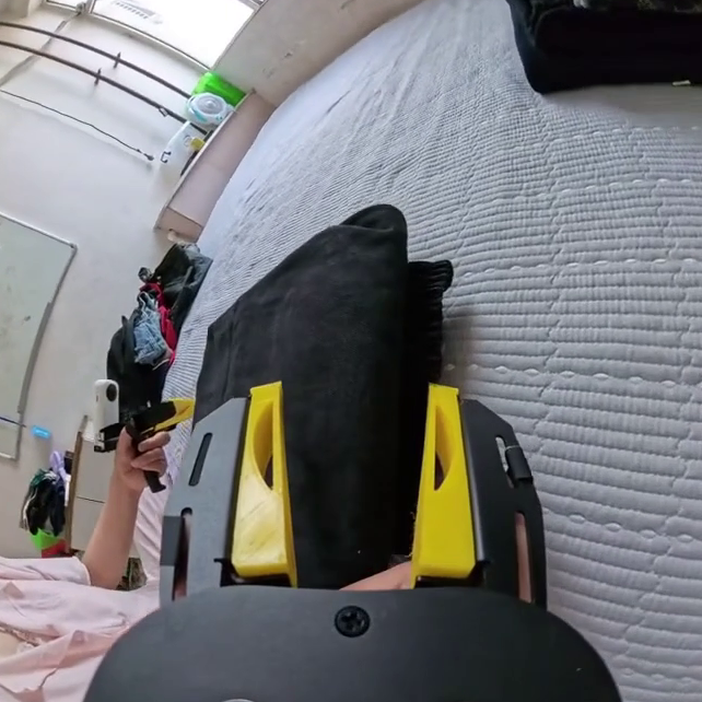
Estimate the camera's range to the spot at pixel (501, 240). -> 219 millimeters
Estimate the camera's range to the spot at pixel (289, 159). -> 880 millimeters
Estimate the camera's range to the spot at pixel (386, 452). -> 162 millimeters
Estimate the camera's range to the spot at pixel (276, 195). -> 776 millimeters
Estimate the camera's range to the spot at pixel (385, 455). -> 162 millimeters
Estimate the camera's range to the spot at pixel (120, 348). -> 800 millimeters
